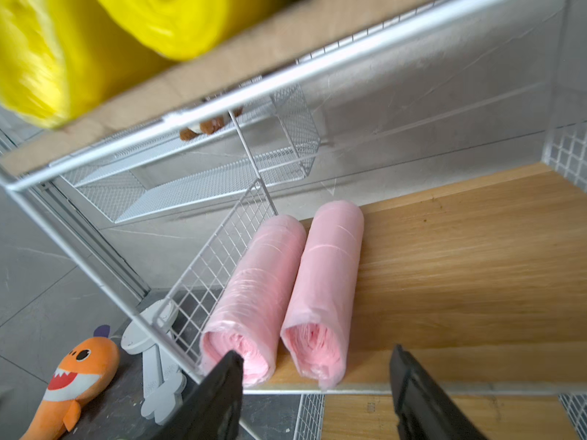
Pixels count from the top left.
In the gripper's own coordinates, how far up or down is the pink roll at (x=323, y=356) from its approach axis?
2.0 inches down
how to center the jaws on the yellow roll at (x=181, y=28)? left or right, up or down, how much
1.5 inches left, 4.0 inches up
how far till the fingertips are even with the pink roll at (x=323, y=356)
1.6 inches
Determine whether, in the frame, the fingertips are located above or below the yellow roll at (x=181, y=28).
below
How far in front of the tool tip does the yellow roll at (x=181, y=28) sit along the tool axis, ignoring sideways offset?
0.6 inches
